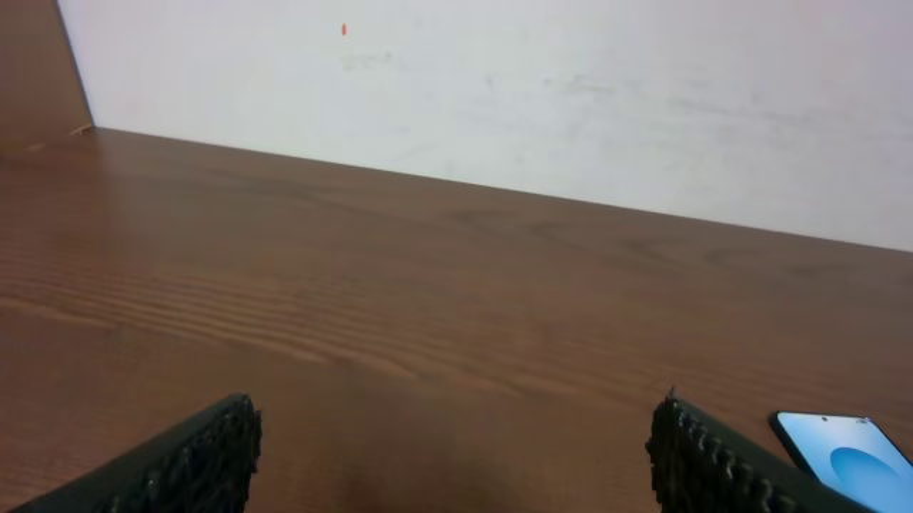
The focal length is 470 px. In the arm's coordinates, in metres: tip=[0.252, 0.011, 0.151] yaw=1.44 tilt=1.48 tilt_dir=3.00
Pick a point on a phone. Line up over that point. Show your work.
Phone: at (838, 446)
Where the gripper would land: below the picture
Gap right in the picture ≈ 0.273 m
Gap up in the picture ≈ 0.131 m
Picture right, in the arm's axes = (cos(yaw), sin(yaw)) = (cos(1.44), sin(1.44)) = (0.130, 0.991)
Picture up, in the arm's axes = (-sin(yaw), cos(yaw)) = (-0.991, 0.130)
Move = gap right × picture right + gap up × picture up = 0.273 × (0.130, 0.991) + 0.131 × (-0.991, 0.130) = (-0.094, 0.288) m
New position = tip + move = (0.252, 0.011) + (-0.094, 0.288) = (0.158, 0.299) m
Distance to move = √((-0.094)² + 0.288²) = 0.303 m
Already lined up (within 0.02 m)? 0.303 ≥ 0.02, so no
